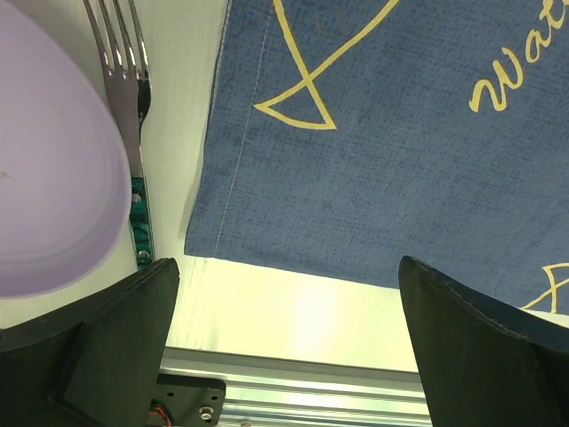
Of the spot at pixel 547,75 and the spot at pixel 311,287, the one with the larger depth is the spot at pixel 311,287.
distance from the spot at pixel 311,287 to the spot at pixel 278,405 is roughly 168 mm
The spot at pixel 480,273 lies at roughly 303 mm from the camera.
